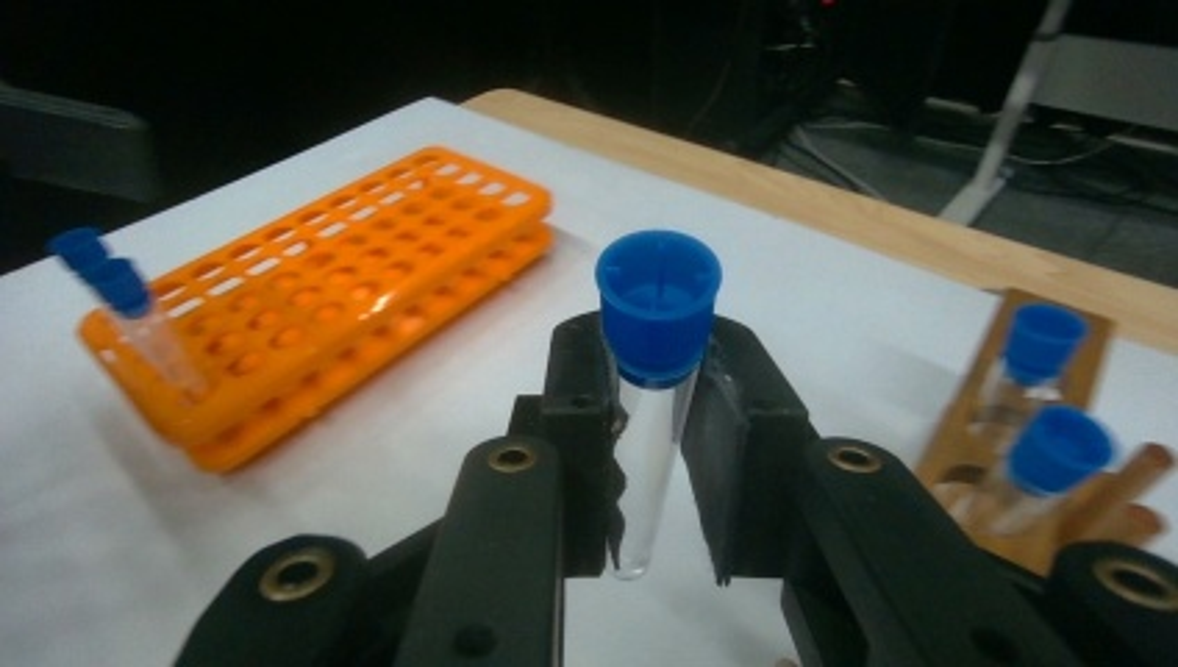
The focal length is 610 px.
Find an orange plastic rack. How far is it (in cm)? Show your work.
Position in the image: (304, 304)
Endpoints: (135, 405), (545, 192)
Size in the image = sqrt((545 - 135)**2 + (405 - 192)**2) = 462 px
Physical size ~ 23.8 cm
Depth = focal length * physical size / size in the image = 610 * 23.8 / 462 = 31.4 cm
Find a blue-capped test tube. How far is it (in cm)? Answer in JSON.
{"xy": [657, 265], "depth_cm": 7.1}
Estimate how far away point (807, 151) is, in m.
1.762
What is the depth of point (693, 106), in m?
1.532
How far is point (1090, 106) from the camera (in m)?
1.314
